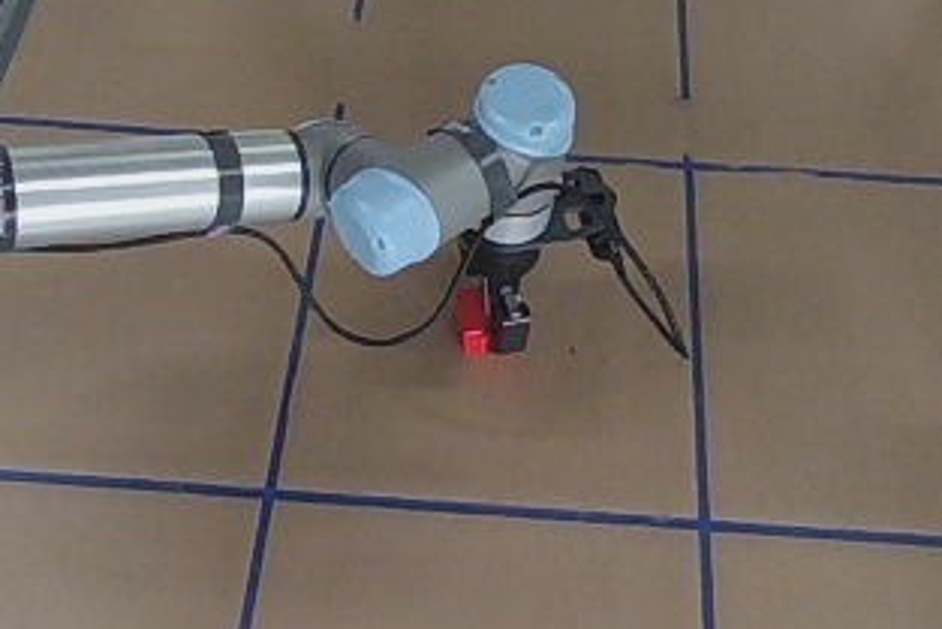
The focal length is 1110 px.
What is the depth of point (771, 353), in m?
1.108
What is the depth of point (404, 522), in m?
1.008
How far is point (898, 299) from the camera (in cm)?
114.6
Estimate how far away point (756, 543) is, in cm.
99.7
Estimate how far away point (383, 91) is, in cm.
130.0
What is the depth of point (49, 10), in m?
1.359
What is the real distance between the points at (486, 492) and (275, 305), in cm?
29.1
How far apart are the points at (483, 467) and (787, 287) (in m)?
0.369
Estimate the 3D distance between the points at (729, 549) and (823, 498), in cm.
10.3
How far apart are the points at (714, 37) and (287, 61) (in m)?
0.515
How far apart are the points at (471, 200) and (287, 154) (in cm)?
16.0
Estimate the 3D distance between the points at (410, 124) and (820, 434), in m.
0.549
